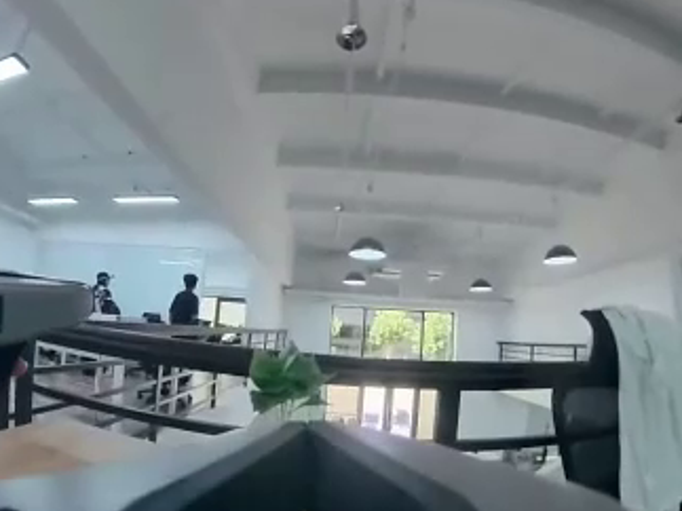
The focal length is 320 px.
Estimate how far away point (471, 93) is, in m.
3.09
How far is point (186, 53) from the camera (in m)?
2.00
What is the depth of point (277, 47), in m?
2.83
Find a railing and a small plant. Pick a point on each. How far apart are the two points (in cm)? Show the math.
Railing: at (163, 353), depth: about 89.2 cm
Small plant: at (286, 379), depth: about 53.2 cm
Offset across the image: about 39.8 cm
Depth offset = 89.2 - 53.2 = 36.0 cm
Total distance = sqrt(offset across the image^2 + depth offset^2) = sqrt(39.8^2 + 36.0^2) = 53.7 cm
